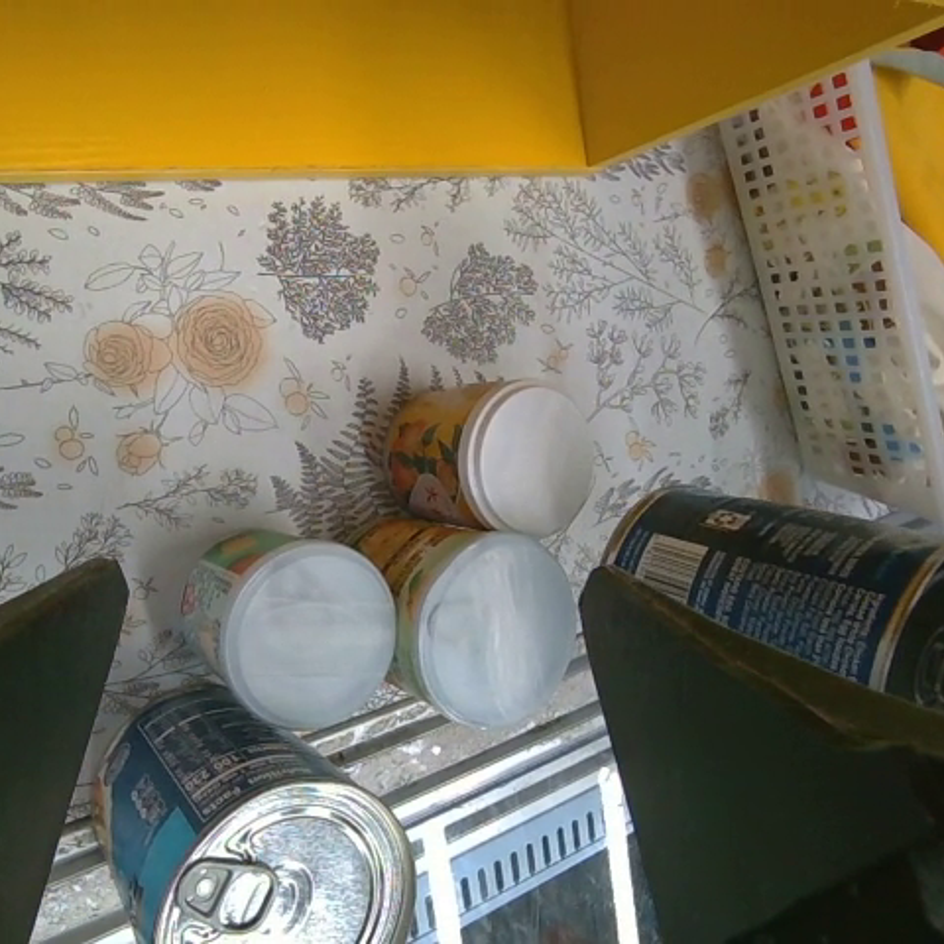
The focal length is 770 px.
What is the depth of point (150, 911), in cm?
21.5
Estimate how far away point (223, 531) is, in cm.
32.8
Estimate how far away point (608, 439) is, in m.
0.432
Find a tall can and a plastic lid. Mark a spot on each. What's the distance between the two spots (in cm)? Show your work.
Tall can: at (236, 836), depth ≈ 22.2 cm
Plastic lid: at (500, 608), depth ≈ 29.0 cm
Offset across the image ≈ 10.5 cm
Depth offset = 29.0 - 22.2 = 6.8 cm
Total distance = √(offset across the image² + depth offset²) = √(10.5² + 6.8²) = 12.5 cm
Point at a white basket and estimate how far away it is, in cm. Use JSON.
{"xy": [811, 166], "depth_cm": 40.5}
